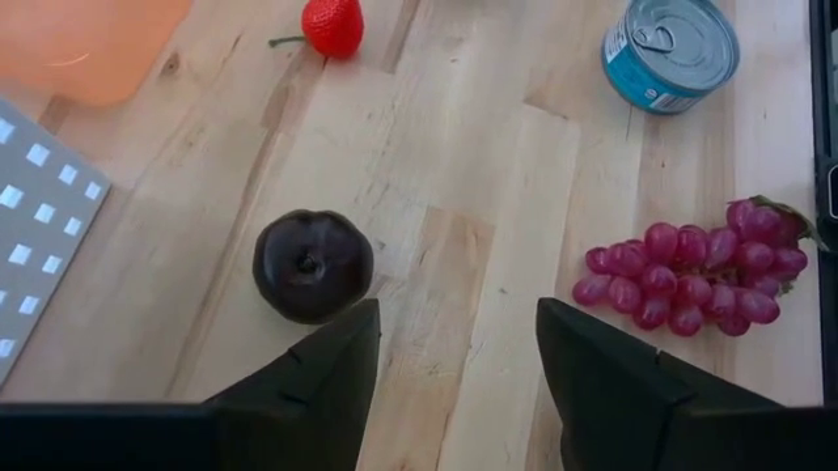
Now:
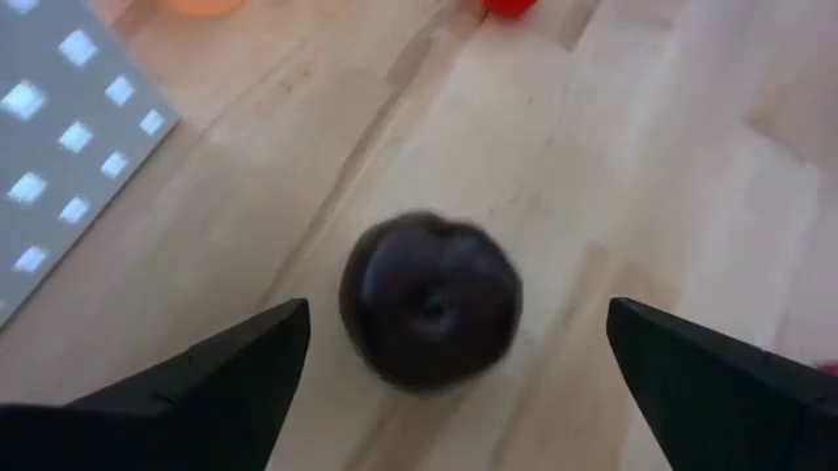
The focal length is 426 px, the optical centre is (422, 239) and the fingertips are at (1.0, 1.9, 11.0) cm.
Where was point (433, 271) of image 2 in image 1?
[305, 244]
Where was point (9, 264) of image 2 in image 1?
[14, 312]
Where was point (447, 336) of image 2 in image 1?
[321, 282]
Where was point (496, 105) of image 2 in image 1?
[345, 124]
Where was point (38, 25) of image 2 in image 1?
[13, 148]
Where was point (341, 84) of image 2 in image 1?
[228, 133]
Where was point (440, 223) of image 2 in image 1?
[306, 214]
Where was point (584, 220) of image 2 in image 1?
[422, 193]
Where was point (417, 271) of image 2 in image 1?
[294, 246]
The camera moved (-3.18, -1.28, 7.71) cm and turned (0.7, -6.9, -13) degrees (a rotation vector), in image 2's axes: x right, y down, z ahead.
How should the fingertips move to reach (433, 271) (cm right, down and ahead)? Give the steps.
Same point in image 1: (305, 244)
Lens distortion: small
Without the rotation = (305, 244) rotated by (-0.7, 6.9, 13) degrees = (359, 229)
Shift in x = 359 - 433 = -74 px
Pixels from centre = 359 - 422 = -63 px
Depth = (focal length · move right - pixels from centre · move ahead) / shift = (426 · (-3.18) - (-63) · 7.71) / (-74) = (-1354.68 - (-485.73)) / (-74) = -868.95 / (-74) = 11.7 cm
Right of the camera = (x - centre x) · depth / focal length = (433 - 422) · 11.7 / 426 = 0.3 cm
Down from the camera = (y - centre y) · depth / focal length = (271 - 239) · 11.7 / 426 = 0.9 cm
Offset = (right, down, depth) - fingertips = (0.3, 0.9, 11.7) - (1.0, 1.9, 11.0) = (-0.7, -1.0, 0.7) cm
Between the fingers? maybe
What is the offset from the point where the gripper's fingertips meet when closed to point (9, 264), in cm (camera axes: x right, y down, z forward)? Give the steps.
Same point in image 1: (14, 312)
Lens distortion: small
Without the rotation = (14, 312) rotated by (-0.7, 6.9, 13) degrees = (96, 231)
Shift in x = 96 - 9 = 87 px
Pixels from centre = 96 - 422 = -326 px
Depth = (focal length · move right - pixels from centre · move ahead) / shift = (426 · (-3.18) - (-326) · 7.71) / 87 = (-1354.68 - (-2513.46)) / 87 = 1158.78 / 87 = 13.3 cm
Right of the camera ≈ -13.1 cm
Down from the camera ≈ 0.8 cm
Offset = (right, down, depth) - fingertips = (-13.1, 0.8, 13.3) - (1.0, 1.9, 11.0) = (-14.1, -1.1, 2.3) cm
Between the fingers? no
